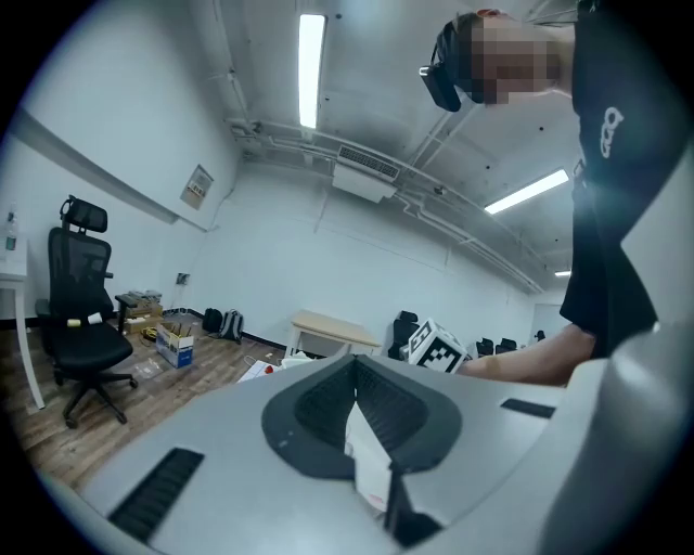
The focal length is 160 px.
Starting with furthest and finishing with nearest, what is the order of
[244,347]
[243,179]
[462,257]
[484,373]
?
[462,257]
[243,179]
[244,347]
[484,373]

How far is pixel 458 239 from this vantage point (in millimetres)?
2742

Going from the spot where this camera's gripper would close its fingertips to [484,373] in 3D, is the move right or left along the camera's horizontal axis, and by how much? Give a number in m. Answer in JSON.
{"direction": "right", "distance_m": 0.211}

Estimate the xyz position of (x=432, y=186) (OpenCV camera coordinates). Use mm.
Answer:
(1446, -1595, 2489)

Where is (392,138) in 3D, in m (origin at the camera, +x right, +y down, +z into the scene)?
(0.614, -2.027, 1.916)

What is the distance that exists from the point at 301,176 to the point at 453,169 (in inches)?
105.22

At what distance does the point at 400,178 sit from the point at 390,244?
45.37 inches

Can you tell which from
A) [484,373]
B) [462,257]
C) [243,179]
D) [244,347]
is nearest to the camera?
[484,373]

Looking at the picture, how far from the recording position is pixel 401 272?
2886 millimetres

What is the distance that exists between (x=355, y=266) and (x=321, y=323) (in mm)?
1184

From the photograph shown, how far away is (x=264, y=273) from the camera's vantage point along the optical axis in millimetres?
2460

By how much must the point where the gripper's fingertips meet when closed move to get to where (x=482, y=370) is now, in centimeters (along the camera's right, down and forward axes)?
(21.1, 10.1, 9.7)

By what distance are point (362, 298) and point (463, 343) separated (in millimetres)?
2515

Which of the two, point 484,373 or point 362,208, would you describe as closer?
point 484,373

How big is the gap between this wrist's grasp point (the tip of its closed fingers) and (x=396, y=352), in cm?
267.4

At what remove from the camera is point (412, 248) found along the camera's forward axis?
296.7 cm

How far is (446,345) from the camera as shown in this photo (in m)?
0.212

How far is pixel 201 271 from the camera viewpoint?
87.18 inches

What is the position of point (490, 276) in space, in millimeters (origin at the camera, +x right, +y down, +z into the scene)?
(3458, -16, 3300)

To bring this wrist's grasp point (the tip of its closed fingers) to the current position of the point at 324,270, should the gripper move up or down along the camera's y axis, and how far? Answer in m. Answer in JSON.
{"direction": "up", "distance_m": 0.171}

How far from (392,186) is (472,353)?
12.686 ft

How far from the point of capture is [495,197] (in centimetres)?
233.0

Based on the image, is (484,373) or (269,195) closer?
(484,373)

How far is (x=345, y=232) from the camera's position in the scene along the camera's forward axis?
2.762 meters

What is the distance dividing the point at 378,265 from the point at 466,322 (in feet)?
7.766

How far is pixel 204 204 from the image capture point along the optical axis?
6.429 ft
